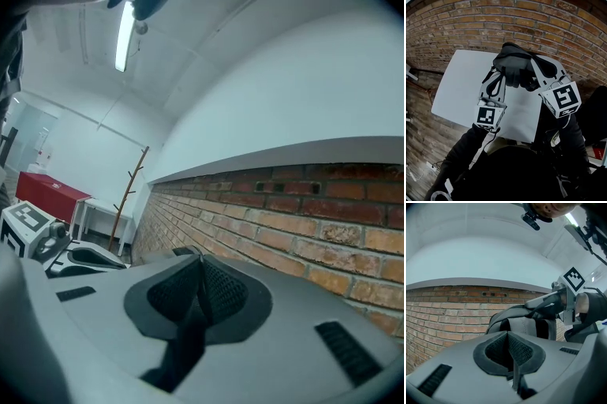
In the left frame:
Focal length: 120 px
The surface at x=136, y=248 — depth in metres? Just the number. 1.75
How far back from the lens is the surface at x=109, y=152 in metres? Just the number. 1.93
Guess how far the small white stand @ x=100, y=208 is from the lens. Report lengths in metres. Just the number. 1.53
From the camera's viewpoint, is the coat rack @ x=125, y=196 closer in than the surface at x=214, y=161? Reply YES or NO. NO.
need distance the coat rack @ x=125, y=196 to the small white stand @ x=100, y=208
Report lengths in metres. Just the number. 0.82
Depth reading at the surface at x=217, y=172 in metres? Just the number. 0.61
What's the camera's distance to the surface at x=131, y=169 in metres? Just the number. 2.22
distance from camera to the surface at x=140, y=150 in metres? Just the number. 2.27
